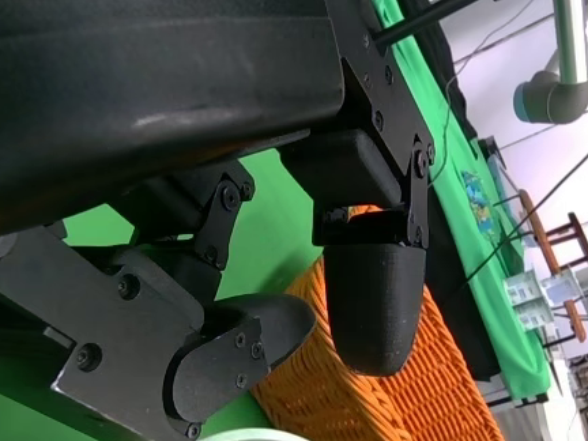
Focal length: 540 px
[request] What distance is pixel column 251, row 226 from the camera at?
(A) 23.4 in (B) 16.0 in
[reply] (B)
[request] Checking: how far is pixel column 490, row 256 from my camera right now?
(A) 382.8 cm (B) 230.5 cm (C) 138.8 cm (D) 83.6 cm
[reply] (D)
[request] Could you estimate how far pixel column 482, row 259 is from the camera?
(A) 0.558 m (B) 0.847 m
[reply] (B)
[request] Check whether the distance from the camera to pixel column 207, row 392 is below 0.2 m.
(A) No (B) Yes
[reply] (B)
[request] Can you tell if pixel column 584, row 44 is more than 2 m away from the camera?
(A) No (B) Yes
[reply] (A)
